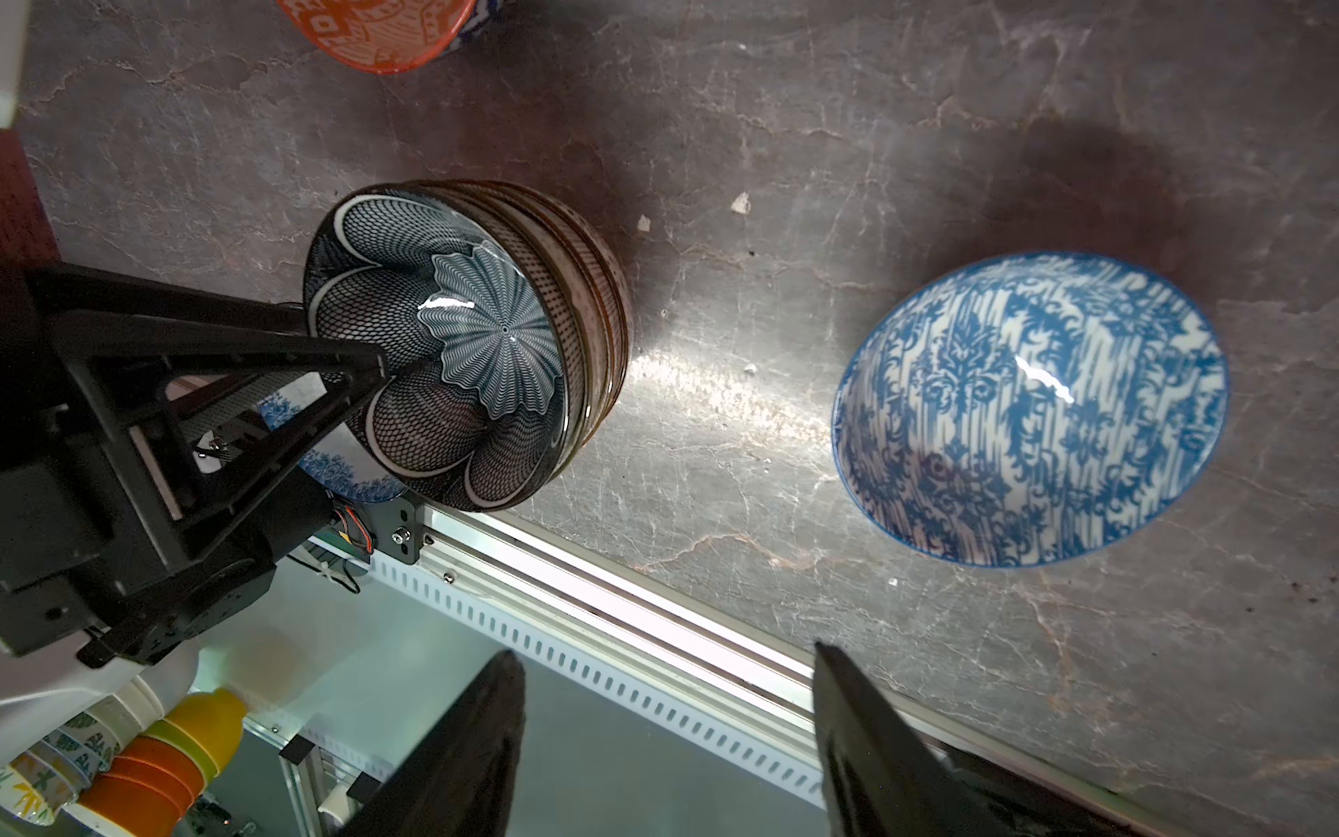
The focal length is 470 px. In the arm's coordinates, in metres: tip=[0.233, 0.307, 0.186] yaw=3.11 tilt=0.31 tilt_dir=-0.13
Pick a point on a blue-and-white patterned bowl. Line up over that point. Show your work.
Blue-and-white patterned bowl: at (1029, 411)
Going straight down, the gripper lands at: (766, 372)
Offset right in the picture ≈ 0.115 m
Offset up in the picture ≈ 0.001 m
Picture right, in the arm's axes = (cos(yaw), sin(yaw)) = (cos(3.11), sin(3.11)) = (-1.000, 0.032)
Picture up, in the arm's axes = (-sin(yaw), cos(yaw)) = (-0.032, -1.000)
Move = offset right × picture right + offset up × picture up = 0.115 × (-1.000, 0.032) + 0.001 × (-0.032, -1.000) = (-0.115, 0.003) m
New position = tip + move = (0.233, 0.307) + (-0.115, 0.003) = (0.118, 0.310) m
Length of the move = √((-0.115)² + 0.003²) = 0.115 m
Already lined up (within 0.02 m)? 0.115 ≥ 0.02, so no
